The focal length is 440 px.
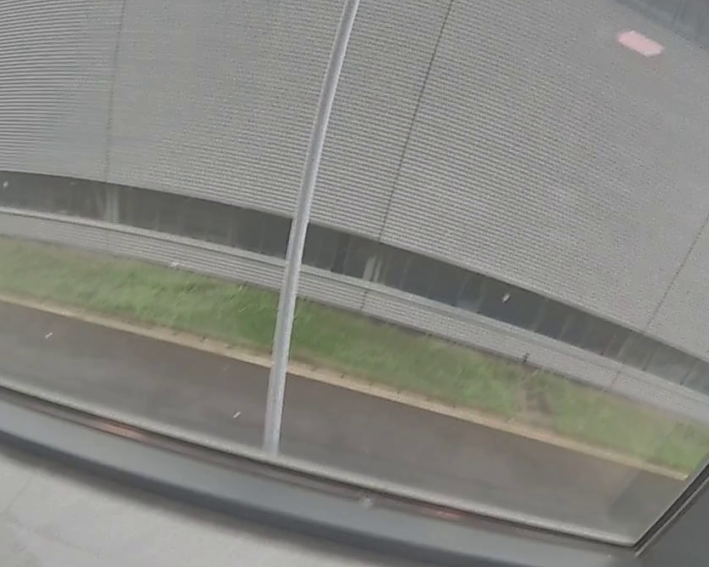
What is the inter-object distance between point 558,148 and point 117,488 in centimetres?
72.6

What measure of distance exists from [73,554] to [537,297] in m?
0.683

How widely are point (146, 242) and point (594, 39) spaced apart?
1.739 feet

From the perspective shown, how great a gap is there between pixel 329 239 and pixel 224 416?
0.303 meters

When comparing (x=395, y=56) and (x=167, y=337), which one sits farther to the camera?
(x=167, y=337)

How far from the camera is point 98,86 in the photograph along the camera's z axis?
0.483 metres

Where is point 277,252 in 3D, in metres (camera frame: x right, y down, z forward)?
(-0.087, -0.037, 0.522)

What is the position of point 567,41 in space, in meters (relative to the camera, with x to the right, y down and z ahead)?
(0.193, -0.250, 0.402)

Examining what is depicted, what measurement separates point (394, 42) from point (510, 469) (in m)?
0.556

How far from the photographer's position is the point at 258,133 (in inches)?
18.93

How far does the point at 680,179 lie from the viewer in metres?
0.418

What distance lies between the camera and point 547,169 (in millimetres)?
446

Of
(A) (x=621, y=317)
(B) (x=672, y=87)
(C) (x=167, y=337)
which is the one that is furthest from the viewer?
(C) (x=167, y=337)

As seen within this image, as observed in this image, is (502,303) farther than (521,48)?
Yes

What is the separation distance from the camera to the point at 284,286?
1.748 ft

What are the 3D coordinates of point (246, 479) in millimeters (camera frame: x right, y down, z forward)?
(-166, 276, 598)

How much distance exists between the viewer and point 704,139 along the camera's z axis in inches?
15.69

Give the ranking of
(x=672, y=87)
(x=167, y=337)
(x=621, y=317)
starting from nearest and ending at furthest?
(x=672, y=87) → (x=621, y=317) → (x=167, y=337)

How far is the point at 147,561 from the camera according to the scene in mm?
486

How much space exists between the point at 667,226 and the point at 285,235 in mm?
427

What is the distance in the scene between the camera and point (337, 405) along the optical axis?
580 millimetres

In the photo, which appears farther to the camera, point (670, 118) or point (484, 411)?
point (484, 411)

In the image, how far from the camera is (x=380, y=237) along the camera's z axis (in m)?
0.500
